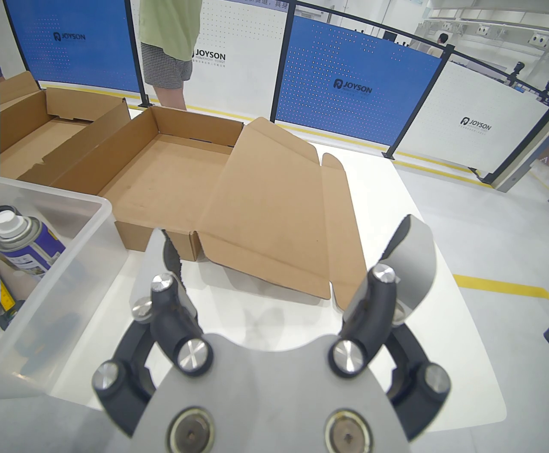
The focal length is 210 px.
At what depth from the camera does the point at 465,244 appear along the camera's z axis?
5.377 feet

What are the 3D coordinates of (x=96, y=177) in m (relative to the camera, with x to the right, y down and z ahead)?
(-0.302, -0.068, 0.330)

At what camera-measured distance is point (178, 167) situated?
1.368 feet

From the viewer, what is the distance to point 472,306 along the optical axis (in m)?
1.256

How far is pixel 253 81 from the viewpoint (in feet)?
6.876

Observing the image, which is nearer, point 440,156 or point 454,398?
point 454,398

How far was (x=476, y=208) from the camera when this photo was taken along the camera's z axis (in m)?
2.043

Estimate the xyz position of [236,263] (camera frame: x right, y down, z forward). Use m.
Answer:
(-0.042, 0.051, 0.228)

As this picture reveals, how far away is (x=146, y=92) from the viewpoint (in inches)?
89.96

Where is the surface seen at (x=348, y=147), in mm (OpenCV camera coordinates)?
(850, -809, 2373)

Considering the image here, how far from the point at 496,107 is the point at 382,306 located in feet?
10.492

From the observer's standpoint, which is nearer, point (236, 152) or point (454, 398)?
point (454, 398)

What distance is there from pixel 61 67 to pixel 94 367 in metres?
3.538

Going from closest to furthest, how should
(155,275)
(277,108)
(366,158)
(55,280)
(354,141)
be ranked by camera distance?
(155,275) < (55,280) < (366,158) < (277,108) < (354,141)

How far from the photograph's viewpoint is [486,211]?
2.045m

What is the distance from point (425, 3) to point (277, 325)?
395.1cm

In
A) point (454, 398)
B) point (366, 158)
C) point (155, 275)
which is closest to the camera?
point (155, 275)

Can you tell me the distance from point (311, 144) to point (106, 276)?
48.5 centimetres

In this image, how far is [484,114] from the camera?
2032mm

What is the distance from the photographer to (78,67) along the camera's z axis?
2099 mm

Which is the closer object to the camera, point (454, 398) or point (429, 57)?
point (454, 398)

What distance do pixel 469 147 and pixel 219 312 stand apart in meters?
3.305
